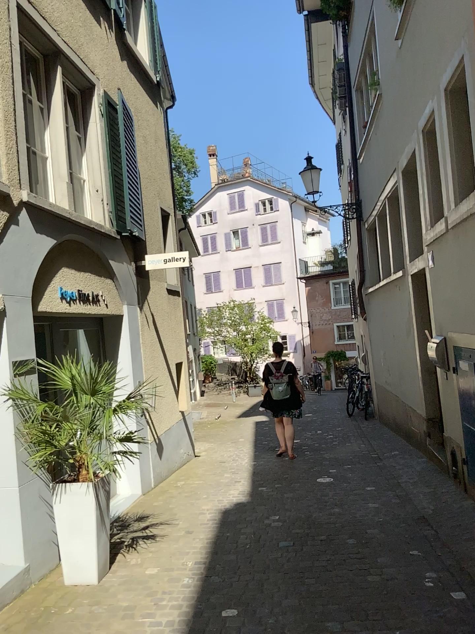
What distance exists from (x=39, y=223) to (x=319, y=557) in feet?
11.0

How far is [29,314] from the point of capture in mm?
3955

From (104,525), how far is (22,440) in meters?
0.84

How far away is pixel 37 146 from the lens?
4.38 metres

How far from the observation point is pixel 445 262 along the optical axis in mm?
4660

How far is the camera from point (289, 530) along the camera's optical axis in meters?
4.36

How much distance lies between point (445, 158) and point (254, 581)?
3608 mm

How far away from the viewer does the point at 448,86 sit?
4.29 metres

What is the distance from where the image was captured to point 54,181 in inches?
183

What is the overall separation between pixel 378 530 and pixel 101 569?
7.01 feet

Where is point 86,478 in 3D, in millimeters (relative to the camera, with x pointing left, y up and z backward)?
(1082, -1159, -3754)

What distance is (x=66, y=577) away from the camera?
3.70 meters

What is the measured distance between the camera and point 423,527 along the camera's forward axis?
417 centimetres

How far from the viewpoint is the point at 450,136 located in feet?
14.1

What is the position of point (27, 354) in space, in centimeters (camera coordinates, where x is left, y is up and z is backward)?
(158, -29, -393)

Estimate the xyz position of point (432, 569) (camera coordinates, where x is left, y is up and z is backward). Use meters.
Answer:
(-1.26, -1.65, -3.42)
